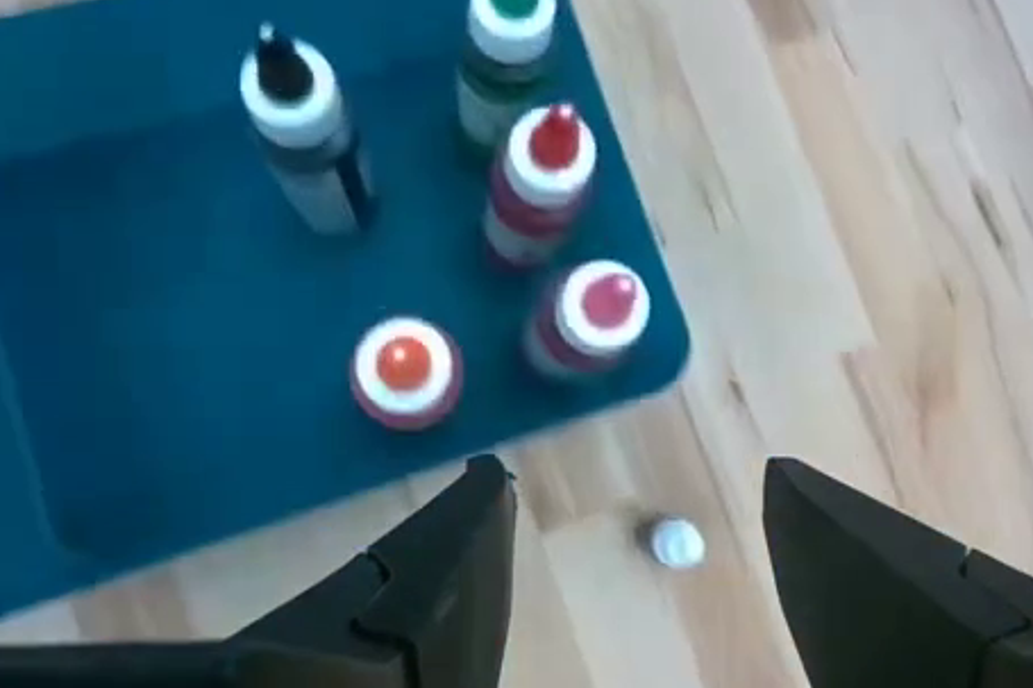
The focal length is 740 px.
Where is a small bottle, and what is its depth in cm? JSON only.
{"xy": [287, 78], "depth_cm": 20.8}
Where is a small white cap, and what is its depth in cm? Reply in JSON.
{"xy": [675, 539], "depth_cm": 27.8}
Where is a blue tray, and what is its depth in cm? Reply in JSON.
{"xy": [105, 319], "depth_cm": 28.9}
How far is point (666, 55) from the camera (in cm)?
34.1
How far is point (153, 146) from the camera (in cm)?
30.0
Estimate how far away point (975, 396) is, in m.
0.343
